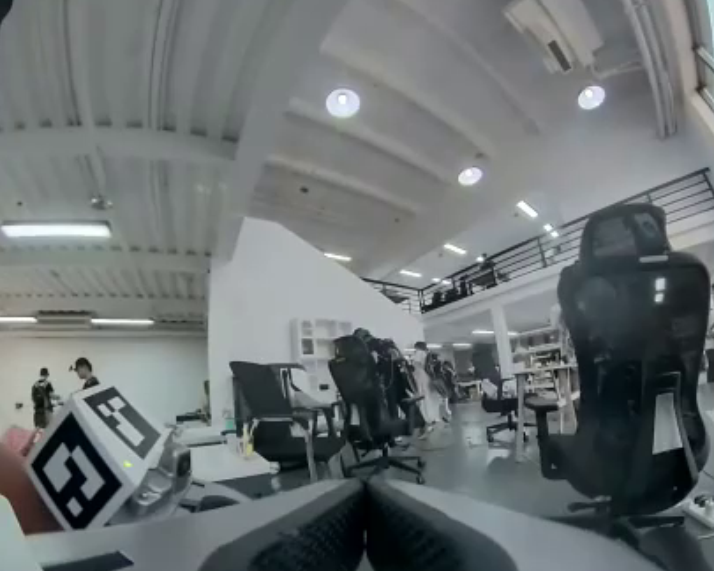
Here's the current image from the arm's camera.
- Now find how far the spot at pixel 579,277 is from the spot at pixel 252,270. (in metres)
- ~4.04 metres.
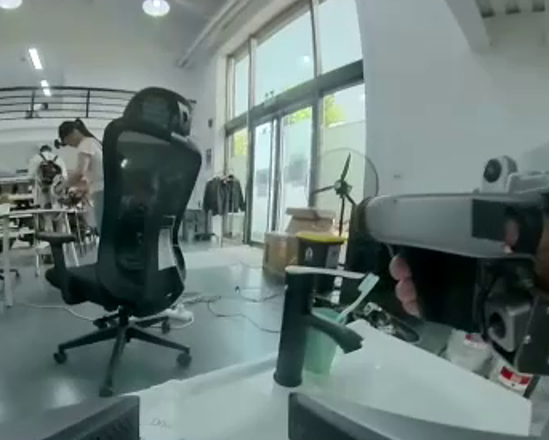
- Now find how far the spot at pixel 383,311 is from the spot at pixel 127,141. (in metres)
- ~1.74 metres.
